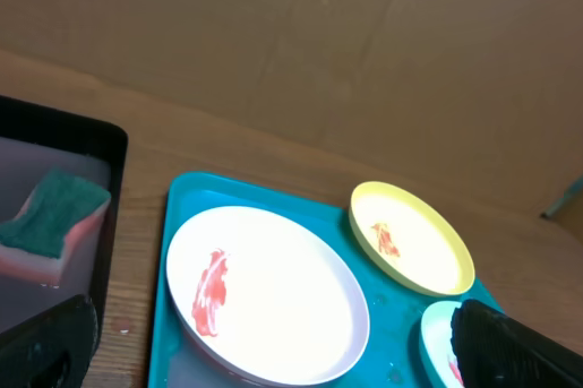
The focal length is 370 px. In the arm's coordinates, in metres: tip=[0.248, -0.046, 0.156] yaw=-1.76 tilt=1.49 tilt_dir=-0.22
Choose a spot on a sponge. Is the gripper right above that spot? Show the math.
Sponge: pixel (26, 247)
Going straight down, the gripper lands: below the image
Error right in the image ≈ -0.115 m
Error up in the image ≈ 0.117 m
Image right, in the arm's axes = (cos(yaw), sin(yaw)) = (cos(-1.76), sin(-1.76)) = (-0.188, -0.982)
Image up, in the arm's axes = (-sin(yaw), cos(yaw)) = (0.982, -0.188)
Move = error right × image right + error up × image up = -0.115 × (-0.188, -0.982) + 0.117 × (0.982, -0.188) = (0.137, 0.091) m
Target = tip + move = (0.248, -0.046) + (0.137, 0.091) = (0.385, 0.045) m
Distance to move = √(0.137² + 0.091²) = 0.164 m
Lined up (within 0.02 m)? 0.164 ≥ 0.02, so no
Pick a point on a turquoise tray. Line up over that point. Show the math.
Turquoise tray: pixel (202, 191)
Going straight down, the gripper lands: below the image
Error right in the image ≈ -0.017 m
Error up in the image ≈ 0.288 m
Image right, in the arm's axes = (cos(yaw), sin(yaw)) = (cos(-1.76), sin(-1.76)) = (-0.188, -0.982)
Image up, in the arm's axes = (-sin(yaw), cos(yaw)) = (0.982, -0.188)
Move = error right × image right + error up × image up = -0.017 × (-0.188, -0.982) + 0.288 × (0.982, -0.188) = (0.286, -0.037) m
Target = tip + move = (0.248, -0.046) + (0.286, -0.037) = (0.534, -0.083) m
Distance to move = √(0.286² + (-0.037)²) = 0.288 m
Already lined up (within 0.02 m)? 0.288 ≥ 0.02, so no
